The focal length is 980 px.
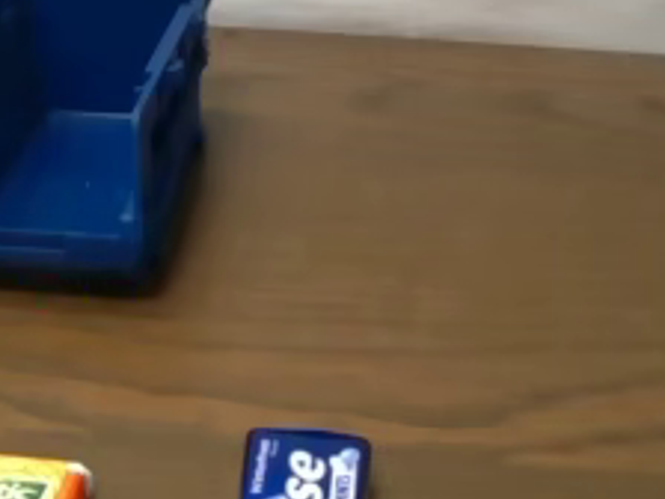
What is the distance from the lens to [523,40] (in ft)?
1.982

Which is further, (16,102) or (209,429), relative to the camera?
(16,102)

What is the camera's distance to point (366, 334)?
1.250 ft

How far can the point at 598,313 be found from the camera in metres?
0.398

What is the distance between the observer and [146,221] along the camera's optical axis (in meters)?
0.367

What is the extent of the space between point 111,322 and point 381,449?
4.65 inches

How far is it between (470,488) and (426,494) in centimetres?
1.5

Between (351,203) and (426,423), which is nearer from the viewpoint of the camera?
(426,423)

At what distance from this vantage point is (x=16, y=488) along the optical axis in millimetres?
291

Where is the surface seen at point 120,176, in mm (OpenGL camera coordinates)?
(-100, 35, -459)

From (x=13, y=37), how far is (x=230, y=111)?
12.3 centimetres

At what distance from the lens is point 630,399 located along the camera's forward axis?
359mm

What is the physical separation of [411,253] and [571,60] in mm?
241

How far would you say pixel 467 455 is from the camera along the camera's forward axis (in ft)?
1.090

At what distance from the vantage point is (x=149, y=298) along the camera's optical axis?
0.392 meters

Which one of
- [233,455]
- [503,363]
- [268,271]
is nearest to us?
[233,455]

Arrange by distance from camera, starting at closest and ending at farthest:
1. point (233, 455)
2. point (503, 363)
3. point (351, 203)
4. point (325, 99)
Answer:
point (233, 455) < point (503, 363) < point (351, 203) < point (325, 99)

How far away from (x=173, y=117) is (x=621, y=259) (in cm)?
20.4

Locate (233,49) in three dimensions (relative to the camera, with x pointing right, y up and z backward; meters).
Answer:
(-0.061, 0.123, -0.588)

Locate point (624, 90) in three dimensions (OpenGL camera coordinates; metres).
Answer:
(0.173, 0.094, -0.567)

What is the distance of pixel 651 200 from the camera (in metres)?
0.470

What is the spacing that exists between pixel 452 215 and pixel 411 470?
156 mm

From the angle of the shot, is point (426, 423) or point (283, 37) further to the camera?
point (283, 37)
